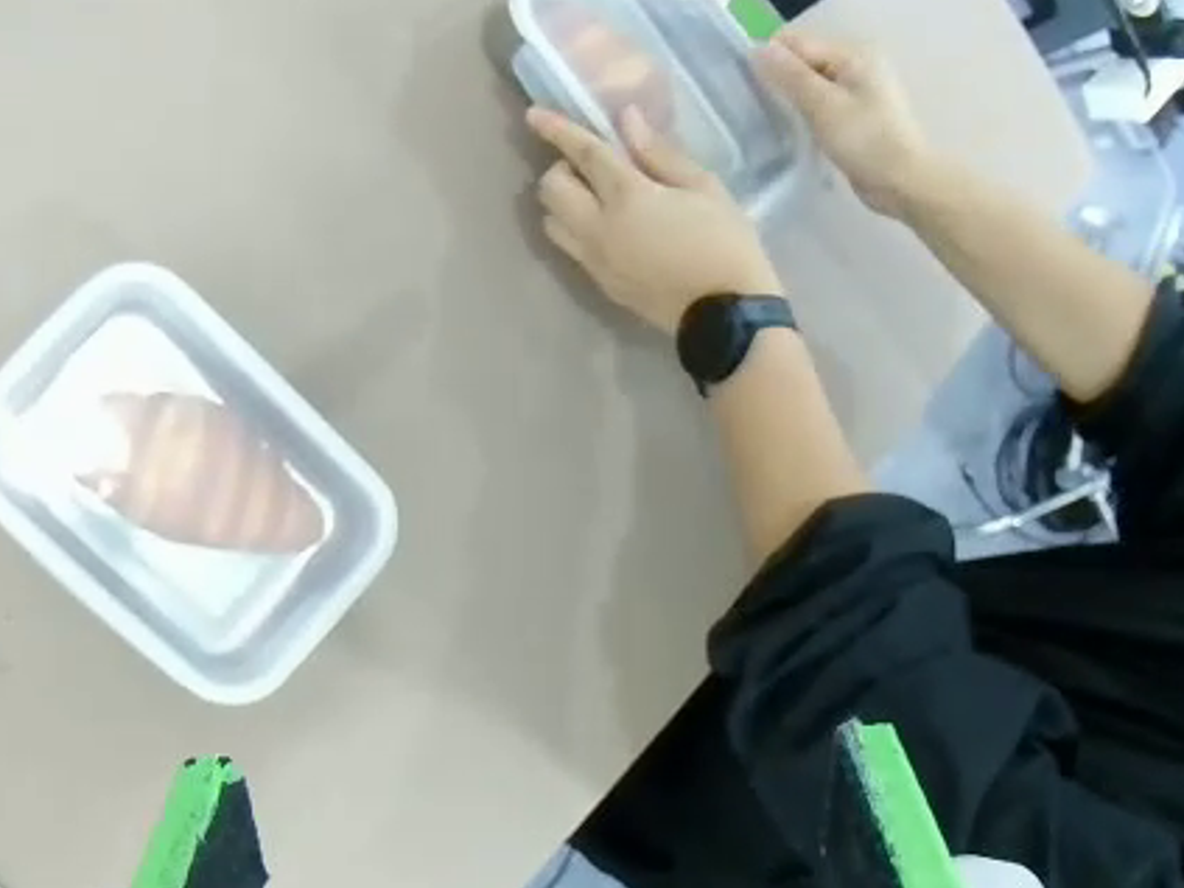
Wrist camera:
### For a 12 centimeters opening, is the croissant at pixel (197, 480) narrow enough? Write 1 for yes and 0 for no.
1

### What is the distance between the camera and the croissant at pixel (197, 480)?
Approximately 455 millimeters.

